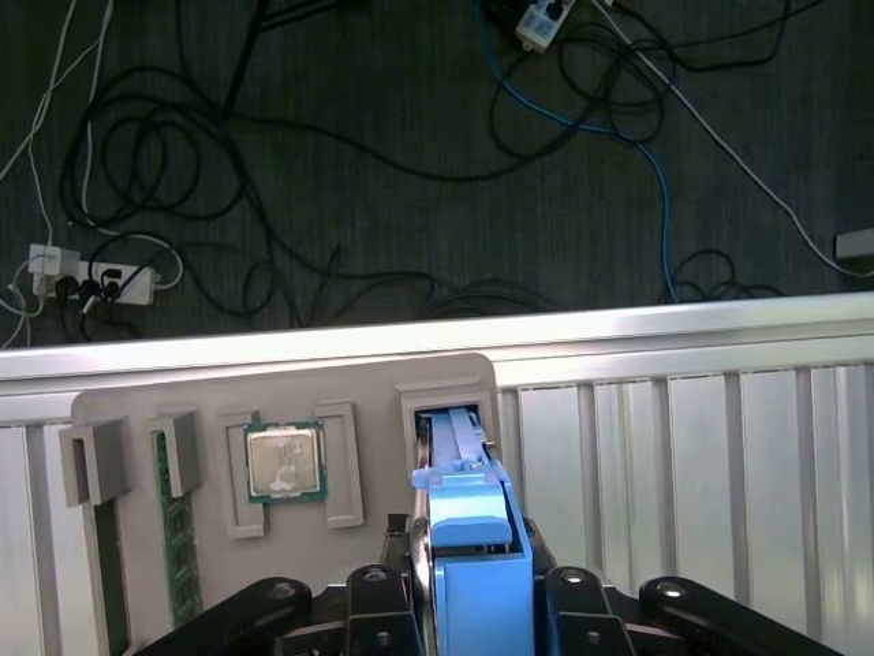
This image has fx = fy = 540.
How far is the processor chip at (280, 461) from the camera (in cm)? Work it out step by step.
Real size ≈ 3.5 cm
Endpoints: (247, 464), (322, 459)
Apparent size = √((322 − 247)² + (464 − 459)²) = 75 px
Distance = focal length × real size / apparent size = 540 × 3.5 / 75 = 25.2 cm
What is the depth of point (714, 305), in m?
0.282
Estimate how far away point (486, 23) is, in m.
1.095
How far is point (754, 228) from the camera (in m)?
1.137
